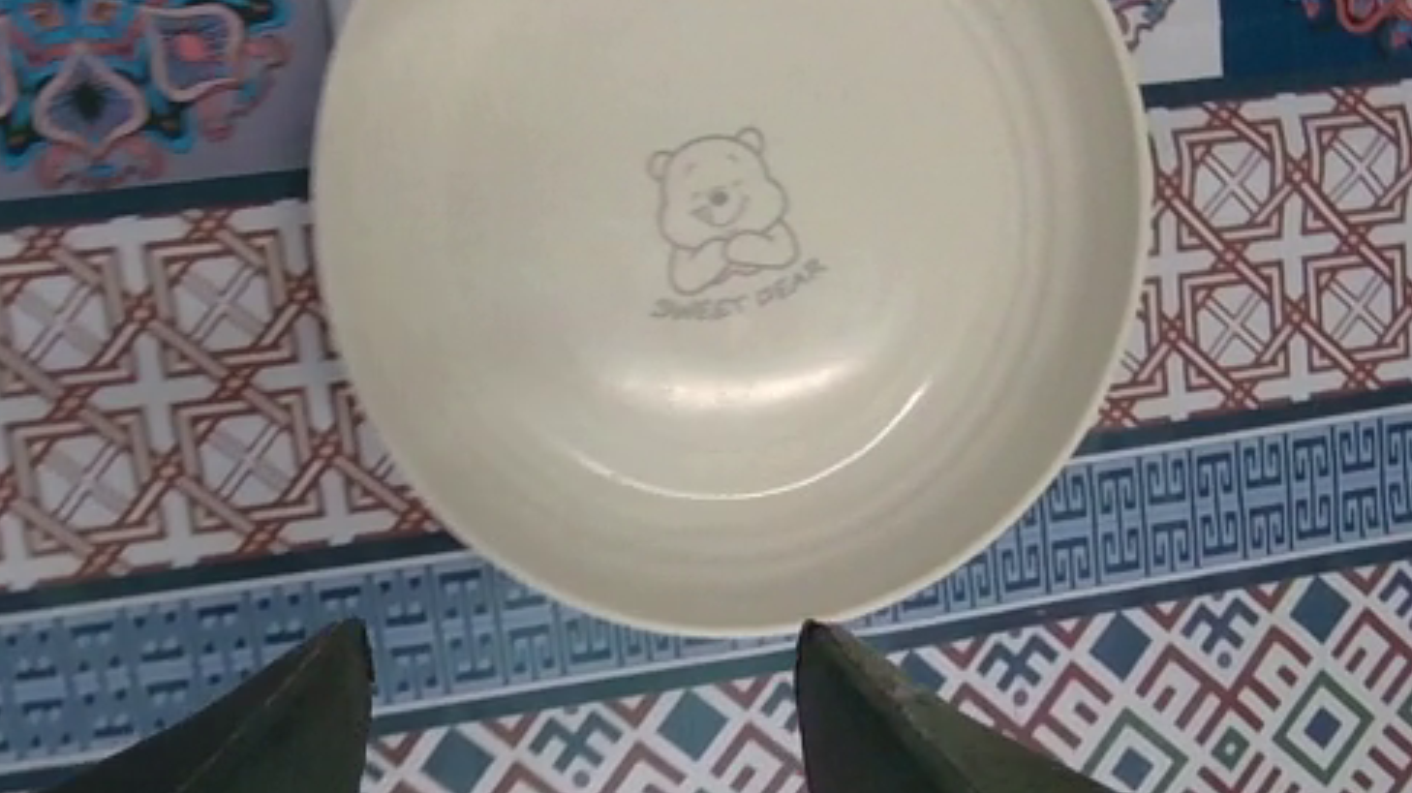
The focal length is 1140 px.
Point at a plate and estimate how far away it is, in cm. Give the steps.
Location: (733, 146)
Edge pixels: (318, 216), (1146, 216)
Apparent size = 1146 - 318 = 828 px
Actual size ≈ 19.6 cm
Depth = focal length · actual size / apparent size = 1140 · 19.6 / 828 = 27.0 cm
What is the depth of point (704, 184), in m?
0.283
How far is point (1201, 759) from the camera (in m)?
0.323
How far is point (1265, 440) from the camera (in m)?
0.316
